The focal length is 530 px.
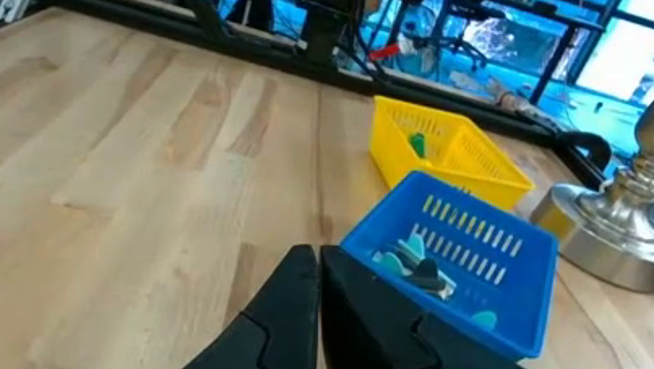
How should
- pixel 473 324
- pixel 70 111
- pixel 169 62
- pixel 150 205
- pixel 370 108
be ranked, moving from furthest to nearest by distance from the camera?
pixel 370 108 > pixel 169 62 > pixel 70 111 > pixel 150 205 > pixel 473 324

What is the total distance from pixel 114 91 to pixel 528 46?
186.53 inches

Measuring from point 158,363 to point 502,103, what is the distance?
0.745 meters

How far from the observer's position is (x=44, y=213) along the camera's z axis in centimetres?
32.1

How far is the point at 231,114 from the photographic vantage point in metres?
0.549

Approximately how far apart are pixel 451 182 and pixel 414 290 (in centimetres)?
18.2

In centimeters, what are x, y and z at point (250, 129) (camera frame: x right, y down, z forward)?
(-7.8, -5.6, 53.1)

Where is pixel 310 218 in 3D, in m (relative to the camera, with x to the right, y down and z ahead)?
(-0.014, 0.027, 0.422)

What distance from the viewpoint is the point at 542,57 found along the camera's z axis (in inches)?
186.56

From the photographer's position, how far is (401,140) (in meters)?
0.481

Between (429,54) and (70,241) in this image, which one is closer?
(70,241)

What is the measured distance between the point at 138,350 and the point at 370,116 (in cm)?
47.7

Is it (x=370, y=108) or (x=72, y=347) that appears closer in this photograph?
(x=72, y=347)

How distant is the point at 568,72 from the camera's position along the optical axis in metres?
4.758

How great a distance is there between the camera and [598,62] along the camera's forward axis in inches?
186.03

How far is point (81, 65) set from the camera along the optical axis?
537 millimetres

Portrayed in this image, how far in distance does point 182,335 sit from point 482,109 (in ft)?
2.123

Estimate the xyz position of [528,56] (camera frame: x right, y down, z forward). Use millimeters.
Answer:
(1726, -1109, 4737)

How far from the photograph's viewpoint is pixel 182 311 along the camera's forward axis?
0.291 metres

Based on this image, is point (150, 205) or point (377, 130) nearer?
point (150, 205)

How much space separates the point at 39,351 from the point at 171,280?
8.6 cm

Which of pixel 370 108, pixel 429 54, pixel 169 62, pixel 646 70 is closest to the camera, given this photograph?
pixel 169 62

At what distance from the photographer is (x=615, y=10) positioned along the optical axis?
452.5 centimetres
